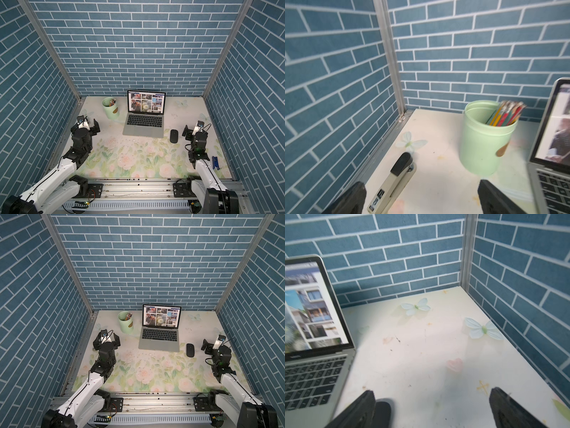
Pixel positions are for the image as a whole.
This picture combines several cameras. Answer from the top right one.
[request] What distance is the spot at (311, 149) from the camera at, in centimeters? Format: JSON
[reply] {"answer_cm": 26.2}
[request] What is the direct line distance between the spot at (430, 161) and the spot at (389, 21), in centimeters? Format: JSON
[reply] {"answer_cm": 50.0}
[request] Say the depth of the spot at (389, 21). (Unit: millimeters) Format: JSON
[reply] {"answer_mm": 474}
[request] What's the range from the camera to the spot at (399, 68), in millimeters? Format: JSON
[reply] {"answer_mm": 561}
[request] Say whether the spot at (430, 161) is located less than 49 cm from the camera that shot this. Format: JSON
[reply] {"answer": true}
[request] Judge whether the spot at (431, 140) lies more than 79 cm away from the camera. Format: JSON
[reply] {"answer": false}
